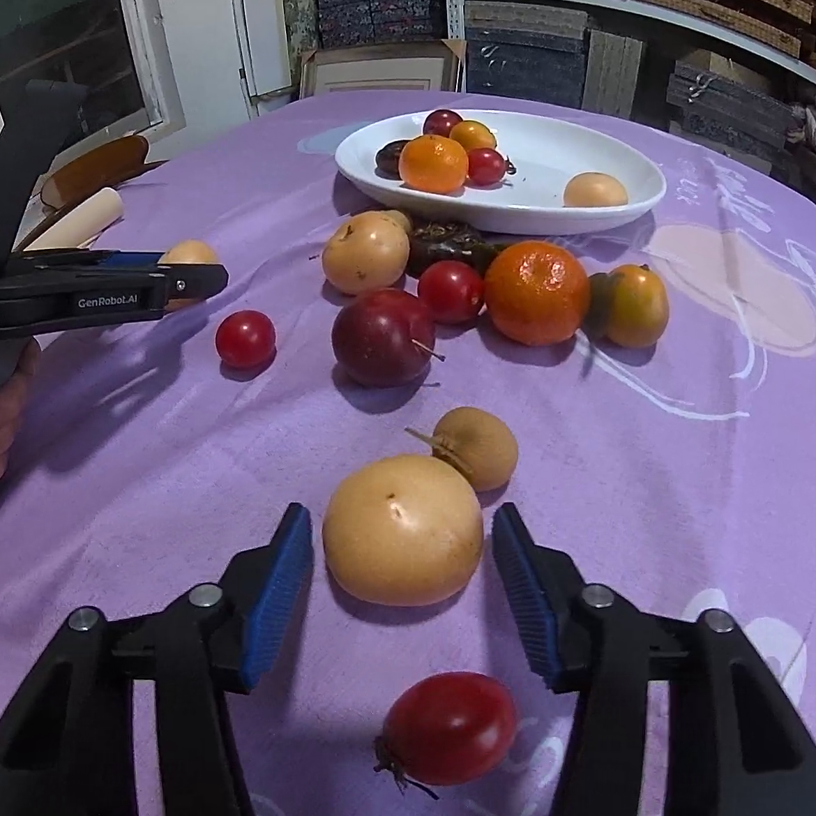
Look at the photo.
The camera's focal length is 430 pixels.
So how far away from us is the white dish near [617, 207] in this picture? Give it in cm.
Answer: 20.3 cm
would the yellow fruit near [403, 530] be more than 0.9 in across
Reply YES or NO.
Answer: YES
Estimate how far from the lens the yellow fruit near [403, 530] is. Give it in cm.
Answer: 10.2 cm
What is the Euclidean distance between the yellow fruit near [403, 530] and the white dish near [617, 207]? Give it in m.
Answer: 0.215 m
